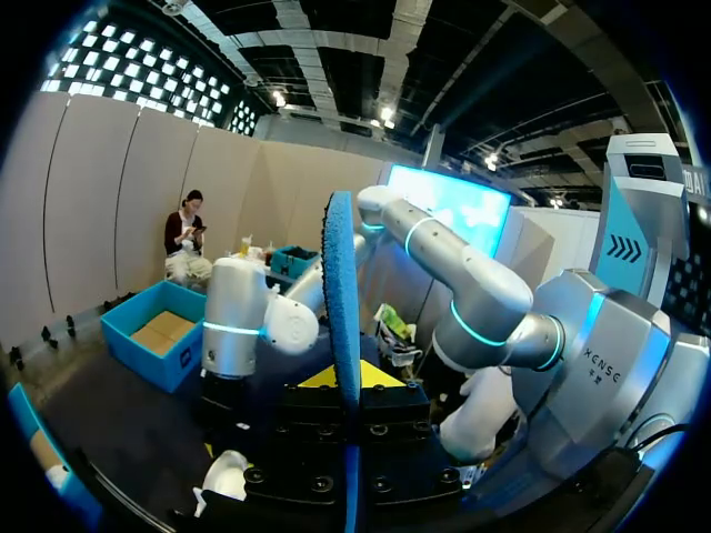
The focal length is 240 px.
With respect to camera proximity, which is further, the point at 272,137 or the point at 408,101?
the point at 272,137

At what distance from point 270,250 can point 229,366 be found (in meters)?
1.685

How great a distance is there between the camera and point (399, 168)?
188.0cm

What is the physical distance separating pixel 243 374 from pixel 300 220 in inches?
87.62

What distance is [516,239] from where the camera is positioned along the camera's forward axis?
2.012m

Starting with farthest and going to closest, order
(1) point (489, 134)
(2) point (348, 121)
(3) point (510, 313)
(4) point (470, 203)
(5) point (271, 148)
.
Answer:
(2) point (348, 121) > (1) point (489, 134) > (5) point (271, 148) > (4) point (470, 203) > (3) point (510, 313)

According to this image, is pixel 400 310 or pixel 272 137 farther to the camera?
pixel 272 137

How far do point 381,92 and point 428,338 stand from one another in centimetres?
538.3

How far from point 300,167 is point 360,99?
4518mm

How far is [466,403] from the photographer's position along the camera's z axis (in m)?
1.179

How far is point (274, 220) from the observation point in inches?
95.80

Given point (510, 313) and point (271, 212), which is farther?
point (271, 212)

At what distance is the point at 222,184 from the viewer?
7.169 feet

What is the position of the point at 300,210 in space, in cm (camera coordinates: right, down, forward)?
(-55.8, -64.6, 236.8)

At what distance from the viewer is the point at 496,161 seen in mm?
5396

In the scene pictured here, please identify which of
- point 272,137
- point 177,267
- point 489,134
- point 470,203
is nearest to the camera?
point 470,203

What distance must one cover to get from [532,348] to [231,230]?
2865 mm

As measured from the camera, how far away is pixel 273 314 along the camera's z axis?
38.7 centimetres

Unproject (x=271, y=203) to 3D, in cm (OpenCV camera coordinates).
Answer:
(-90.3, -75.1, 240.4)

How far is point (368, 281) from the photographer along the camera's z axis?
2.392 meters

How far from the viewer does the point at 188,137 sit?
1.596m

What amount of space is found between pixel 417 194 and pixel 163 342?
1929 millimetres

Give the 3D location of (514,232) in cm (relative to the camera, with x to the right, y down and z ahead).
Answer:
(169.1, -41.2, 202.2)
